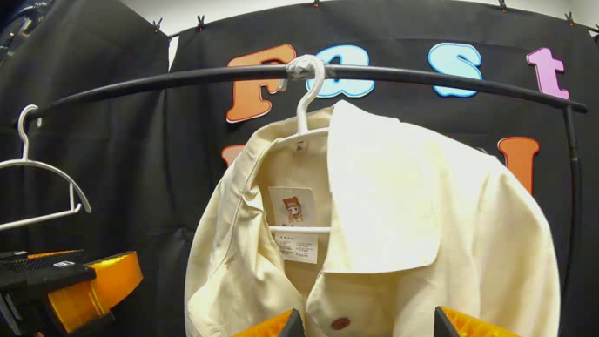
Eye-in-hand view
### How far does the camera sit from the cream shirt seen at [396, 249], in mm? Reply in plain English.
169 millimeters, roughly.

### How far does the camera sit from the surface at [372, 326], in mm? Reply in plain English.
201 millimeters, roughly.

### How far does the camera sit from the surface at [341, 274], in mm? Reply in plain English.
184 millimeters, roughly.

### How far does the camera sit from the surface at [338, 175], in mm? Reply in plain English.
213 millimeters, roughly.

